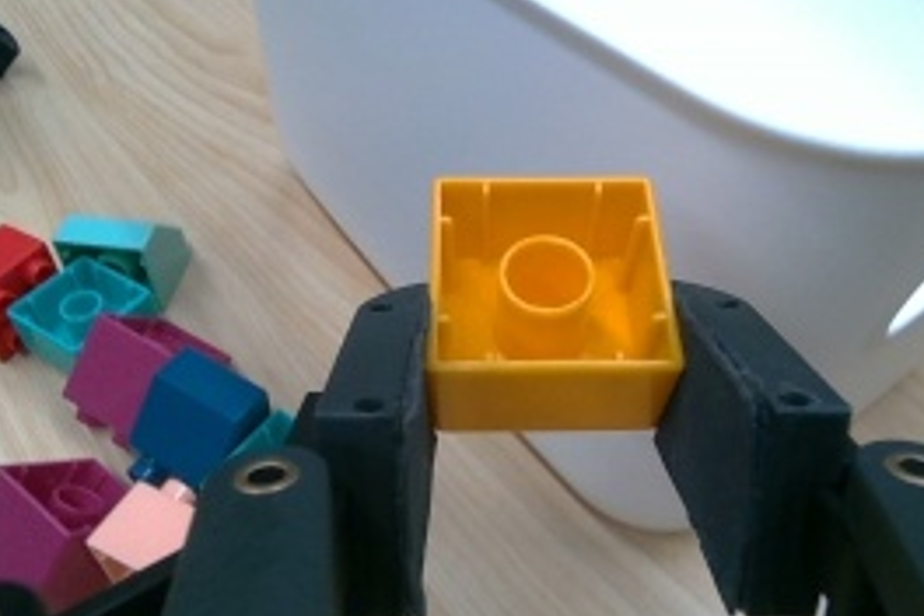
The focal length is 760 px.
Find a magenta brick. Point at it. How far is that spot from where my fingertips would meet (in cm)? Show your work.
Where the fingertips would meet: pixel (545, 335), depth: about 11.2 cm
Magenta brick: pixel (134, 344), depth: about 22.5 cm
Forward = object depth - fingertip depth = 22.5 - 11.2 = 11.3 cm
Right of the fingertips: about -11.3 cm
Down from the fingertips: about 1.0 cm
Straight-line distance = sqrt(forward^2 + right^2 + down^2) = sqrt(11.3^2 + (-11.3)^2 + 1.0^2) = 16.0 cm
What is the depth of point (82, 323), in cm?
24.3
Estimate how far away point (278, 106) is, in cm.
29.6
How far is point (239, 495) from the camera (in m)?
0.065
